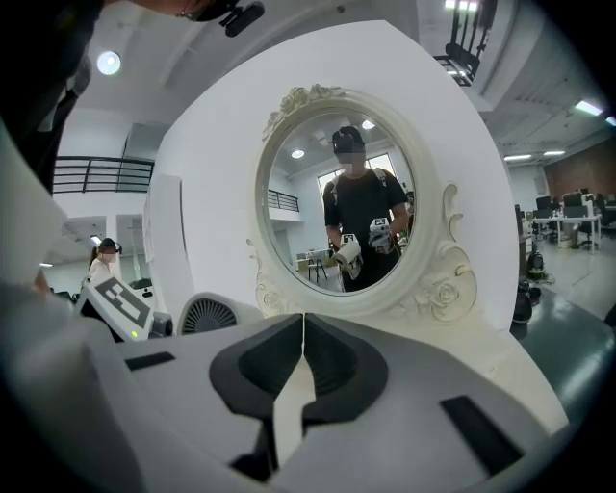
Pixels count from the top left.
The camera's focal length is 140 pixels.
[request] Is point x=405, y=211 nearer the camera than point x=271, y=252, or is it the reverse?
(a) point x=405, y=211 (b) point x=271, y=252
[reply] (a) point x=405, y=211
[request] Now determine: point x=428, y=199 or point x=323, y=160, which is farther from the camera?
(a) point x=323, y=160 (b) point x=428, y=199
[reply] (a) point x=323, y=160
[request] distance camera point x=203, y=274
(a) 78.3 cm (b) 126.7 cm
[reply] (a) 78.3 cm
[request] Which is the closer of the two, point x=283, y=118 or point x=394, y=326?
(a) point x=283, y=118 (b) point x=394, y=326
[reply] (b) point x=394, y=326
